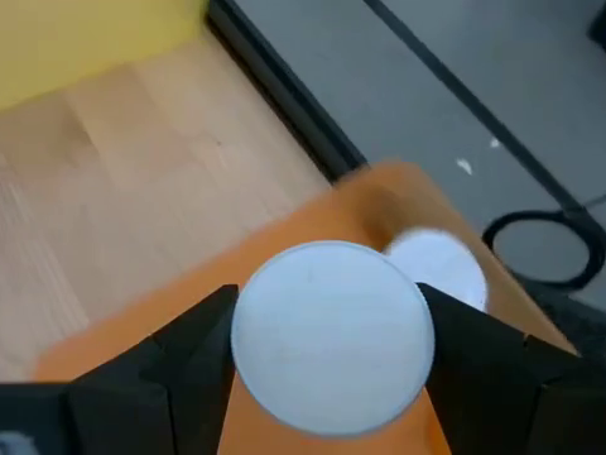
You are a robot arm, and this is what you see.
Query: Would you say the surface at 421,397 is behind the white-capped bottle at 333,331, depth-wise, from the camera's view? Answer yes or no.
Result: yes
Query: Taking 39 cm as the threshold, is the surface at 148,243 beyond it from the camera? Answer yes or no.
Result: no
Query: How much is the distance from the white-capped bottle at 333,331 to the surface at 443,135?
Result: 144.3 cm
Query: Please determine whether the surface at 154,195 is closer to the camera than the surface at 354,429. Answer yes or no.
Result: no
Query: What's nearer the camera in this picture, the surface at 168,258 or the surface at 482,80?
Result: the surface at 168,258
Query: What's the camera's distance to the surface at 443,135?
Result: 141.4 cm
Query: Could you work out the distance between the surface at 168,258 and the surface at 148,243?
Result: 1.5 cm
